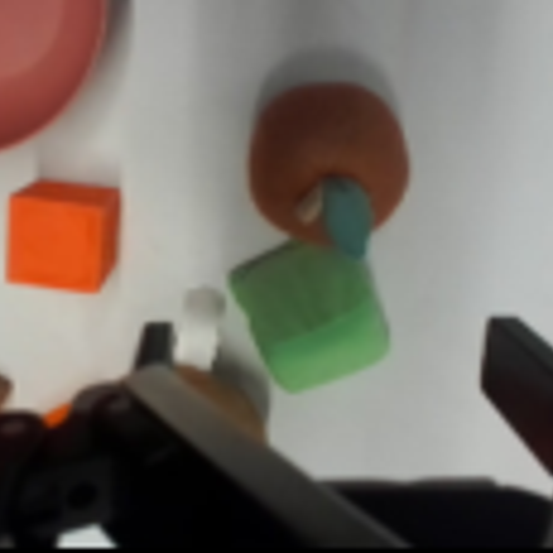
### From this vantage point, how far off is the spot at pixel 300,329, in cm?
It's 36.7 cm away.

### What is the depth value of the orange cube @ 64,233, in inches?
13.0 in from the camera.

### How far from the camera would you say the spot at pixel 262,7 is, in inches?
I'd say 13.6 in.

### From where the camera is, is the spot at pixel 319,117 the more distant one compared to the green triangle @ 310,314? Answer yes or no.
No.

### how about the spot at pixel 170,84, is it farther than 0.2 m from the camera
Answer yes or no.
Yes.

